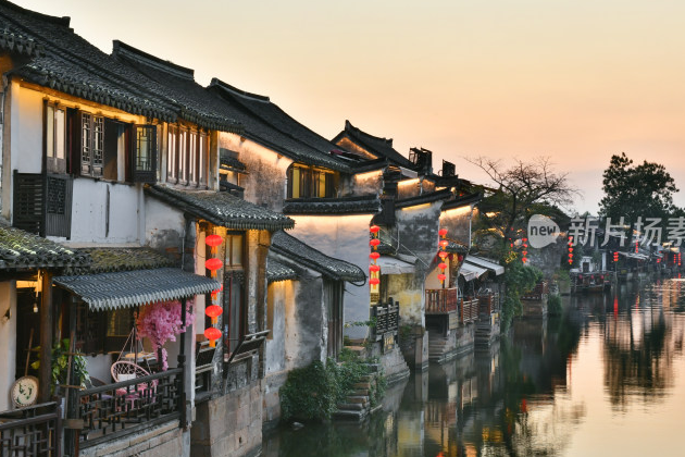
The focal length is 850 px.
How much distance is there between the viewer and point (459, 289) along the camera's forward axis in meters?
47.1

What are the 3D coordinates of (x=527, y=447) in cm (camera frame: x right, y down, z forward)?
(533, 630, 2461)

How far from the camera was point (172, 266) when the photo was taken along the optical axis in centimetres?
1687

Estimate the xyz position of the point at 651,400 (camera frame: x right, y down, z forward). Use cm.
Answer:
(1143, 637, 3166)

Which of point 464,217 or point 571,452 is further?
point 464,217

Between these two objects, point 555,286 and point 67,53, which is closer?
point 67,53

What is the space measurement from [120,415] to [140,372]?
6.12 feet

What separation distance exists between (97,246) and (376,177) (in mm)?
24592

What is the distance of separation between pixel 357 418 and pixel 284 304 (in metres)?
4.32

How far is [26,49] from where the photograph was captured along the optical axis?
12672 millimetres

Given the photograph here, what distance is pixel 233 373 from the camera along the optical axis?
19.6 meters

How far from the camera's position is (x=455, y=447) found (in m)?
24.8

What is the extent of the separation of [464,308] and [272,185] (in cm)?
1708

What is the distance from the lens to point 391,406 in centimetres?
3003

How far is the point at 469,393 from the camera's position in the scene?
33188 millimetres

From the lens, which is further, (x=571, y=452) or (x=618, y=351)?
(x=618, y=351)

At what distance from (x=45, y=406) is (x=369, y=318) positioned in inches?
743

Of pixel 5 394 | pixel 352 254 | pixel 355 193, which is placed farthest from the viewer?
pixel 355 193

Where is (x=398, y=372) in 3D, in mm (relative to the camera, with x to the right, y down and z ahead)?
(2268, 5836, 34600)

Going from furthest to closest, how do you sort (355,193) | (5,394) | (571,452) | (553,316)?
(553,316), (355,193), (571,452), (5,394)

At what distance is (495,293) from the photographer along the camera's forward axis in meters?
51.1

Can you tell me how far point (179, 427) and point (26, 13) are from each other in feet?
35.7

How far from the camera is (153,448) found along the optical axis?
50.6 feet
